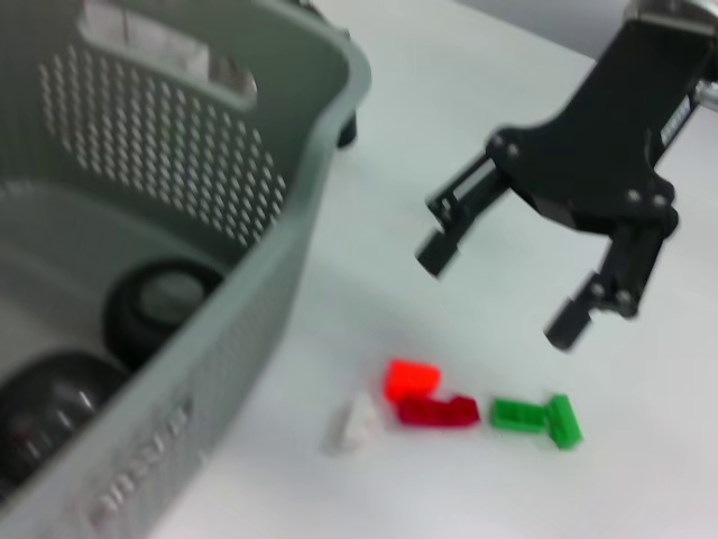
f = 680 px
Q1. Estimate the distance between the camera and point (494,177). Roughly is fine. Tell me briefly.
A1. Roughly 342 mm.

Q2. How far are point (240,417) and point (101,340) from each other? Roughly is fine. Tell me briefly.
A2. Looks like 93 mm.

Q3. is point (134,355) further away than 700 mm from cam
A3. no

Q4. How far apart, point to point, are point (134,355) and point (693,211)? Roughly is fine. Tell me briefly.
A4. The distance is about 484 mm.

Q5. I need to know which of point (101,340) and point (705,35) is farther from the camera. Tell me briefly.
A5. I think point (101,340).

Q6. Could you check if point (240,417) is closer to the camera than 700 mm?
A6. yes

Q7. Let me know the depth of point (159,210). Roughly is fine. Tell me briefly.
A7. It's roughly 445 mm from the lens.

